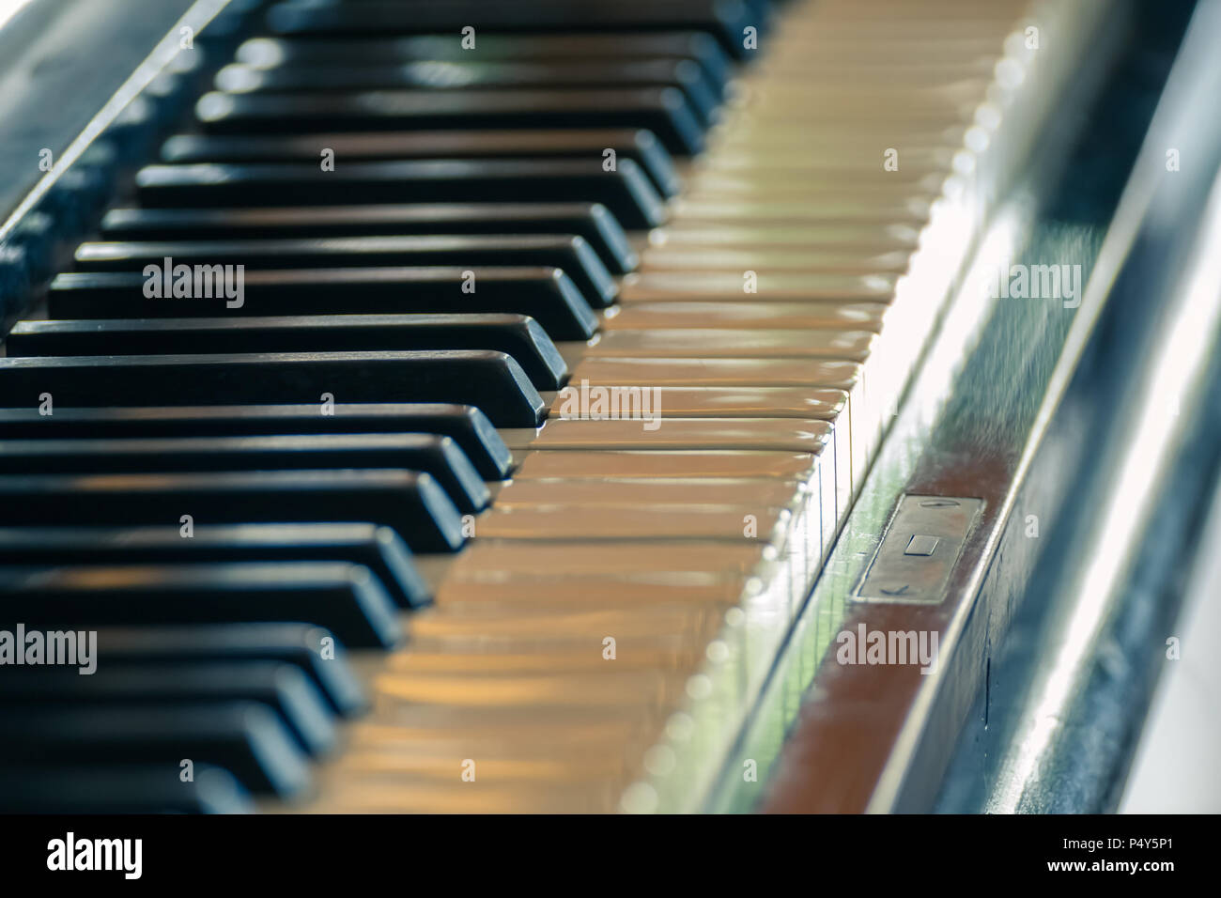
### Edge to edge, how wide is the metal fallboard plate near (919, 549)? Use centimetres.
1.2

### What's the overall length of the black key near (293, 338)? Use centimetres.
9.2

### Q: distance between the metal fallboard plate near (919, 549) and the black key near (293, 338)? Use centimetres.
11.4

